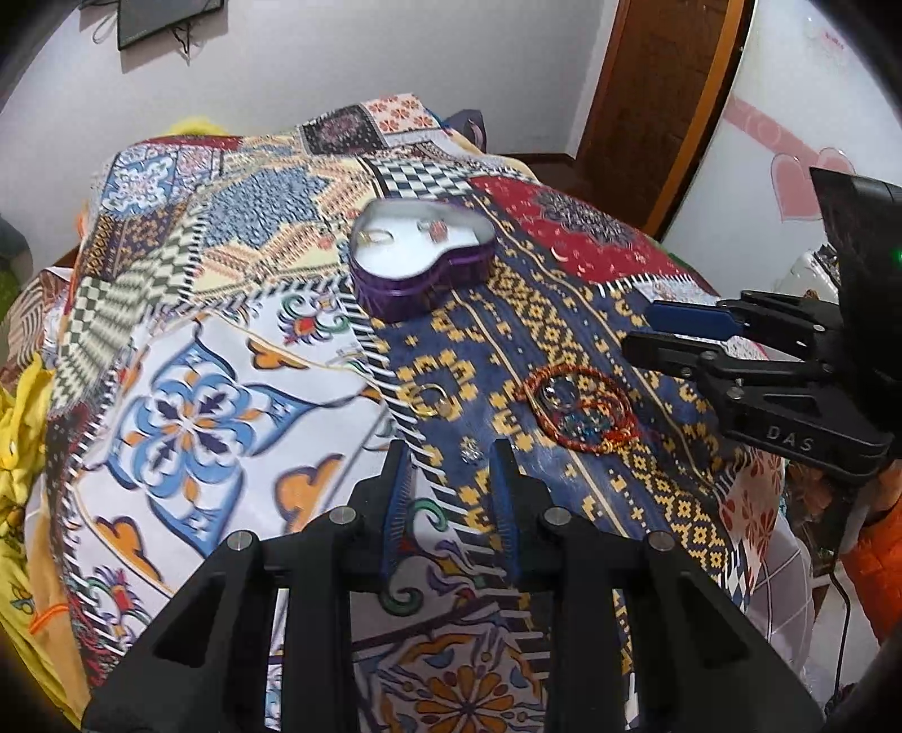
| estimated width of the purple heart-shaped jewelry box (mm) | 90 |
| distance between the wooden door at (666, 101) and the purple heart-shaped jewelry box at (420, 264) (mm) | 1909 |
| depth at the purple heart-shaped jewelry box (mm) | 208 |
